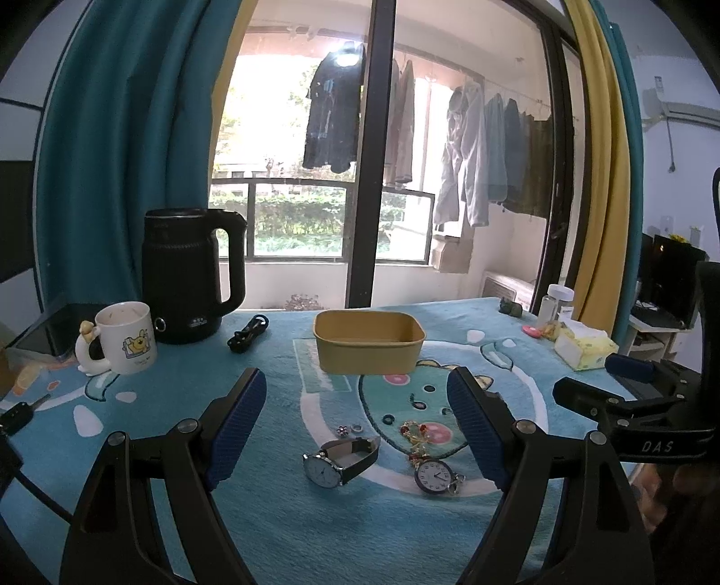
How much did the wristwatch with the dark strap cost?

The photo can't show its price.

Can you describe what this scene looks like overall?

A table covered with a blue patterned cloth stands in front of large glass windows, with black gripper jaws reaching in from the bottom. Several household items are spread over the cloth, including watches, a mug, a kettle and an open container. Clothes hang beyond the glass, and teal and yellow curtains frame the view.

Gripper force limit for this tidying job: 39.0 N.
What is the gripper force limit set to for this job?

The gripper force limit is set to 39.0 N.

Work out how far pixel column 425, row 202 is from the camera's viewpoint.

2.190 m

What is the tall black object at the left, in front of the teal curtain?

A black kettle.

